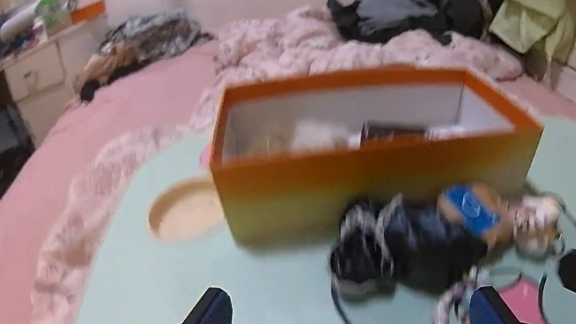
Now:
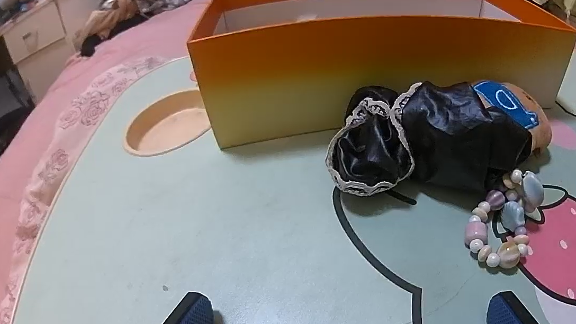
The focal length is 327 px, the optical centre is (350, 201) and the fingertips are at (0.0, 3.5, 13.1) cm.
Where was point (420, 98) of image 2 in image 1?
[398, 218]
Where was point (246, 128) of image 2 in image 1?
[257, 228]
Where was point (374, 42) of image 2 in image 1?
[363, 169]
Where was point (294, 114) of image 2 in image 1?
[297, 217]
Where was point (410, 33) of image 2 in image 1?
[392, 160]
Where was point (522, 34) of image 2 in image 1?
[490, 144]
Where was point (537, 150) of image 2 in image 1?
[497, 243]
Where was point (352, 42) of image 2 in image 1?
[345, 170]
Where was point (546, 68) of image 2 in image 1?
[512, 163]
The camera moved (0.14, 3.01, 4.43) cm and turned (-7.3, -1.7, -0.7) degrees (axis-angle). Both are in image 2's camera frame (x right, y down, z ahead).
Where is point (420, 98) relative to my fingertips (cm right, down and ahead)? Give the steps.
In image 1: (398, 218)
Lens distortion: small
Corrected for the turn = (398, 218) rotated by (7.3, 1.7, 0.7) degrees = (408, 177)
Parallax in y = 177 - 98 = 79 px
Pixels from centre = 177 - 201 = -24 px
Depth = (focal length * move down - pixels from centre * move ahead) / parallax = (327 * 3.01 - (-24) * 4.43) / 79 = (984.27 - (-106.32)) / 79 = 1090.59 / 79 = 13.8 cm
Right of the camera ≈ 3.1 cm
Down from the camera ≈ -4.6 cm
Offset = (right, down, depth) - fingertips = (3.1, -4.6, 13.8) - (0.0, 3.5, 13.1) = (3.1, -8.1, 0.7) cm
If I closed now, would that point be between the fingertips? no
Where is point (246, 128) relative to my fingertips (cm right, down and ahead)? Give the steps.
In image 1: (257, 228)
Lens distortion: too large to triangulate
Depth ≈ 16.8 cm
Right of the camera ≈ -5.6 cm
Down from the camera ≈ -3.9 cm
Offset = (right, down, depth) - fingertips = (-5.6, -3.9, 16.8) - (0.0, 3.5, 13.1) = (-5.6, -7.4, 3.7) cm
If I closed now, would that point be between the fingertips? no
